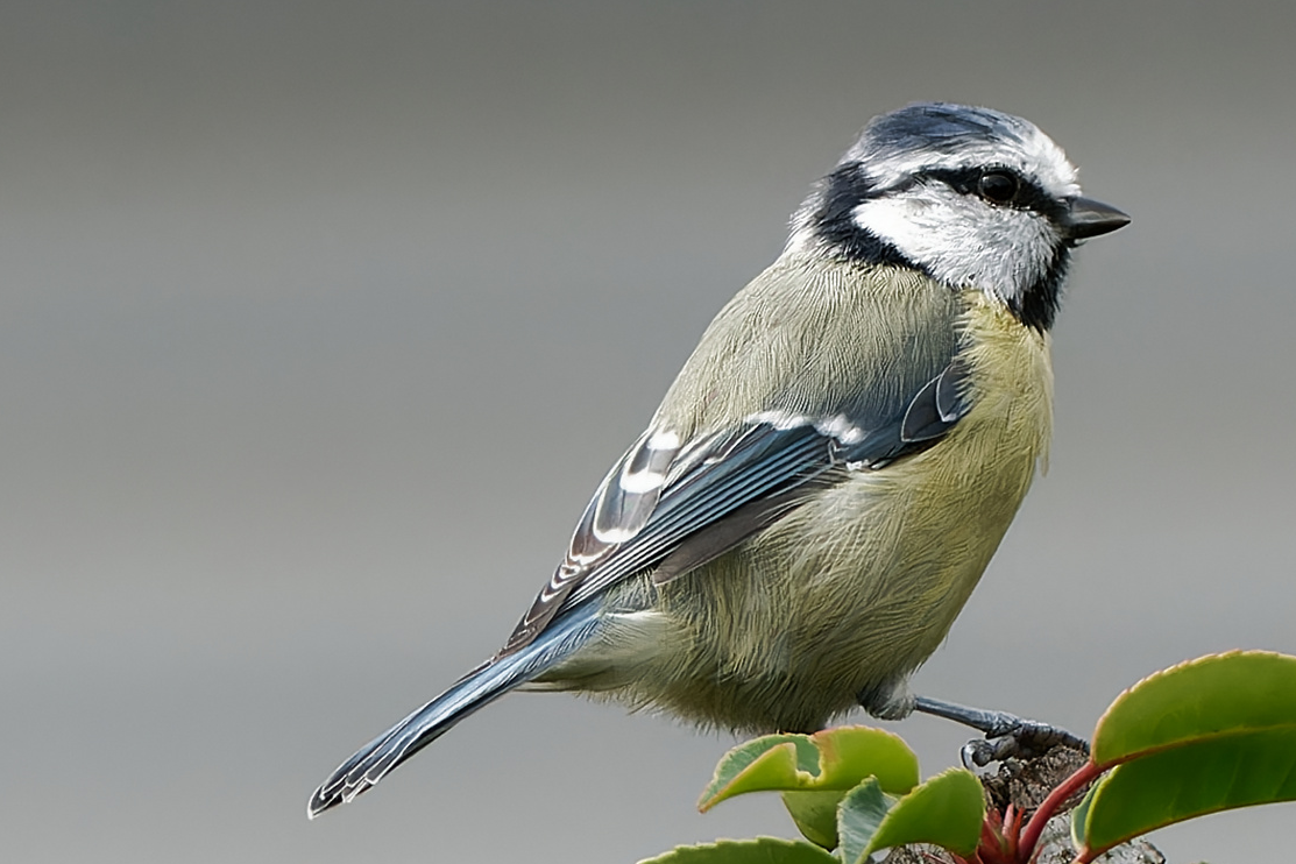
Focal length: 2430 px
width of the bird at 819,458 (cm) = 5.5
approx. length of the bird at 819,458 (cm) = 11.0
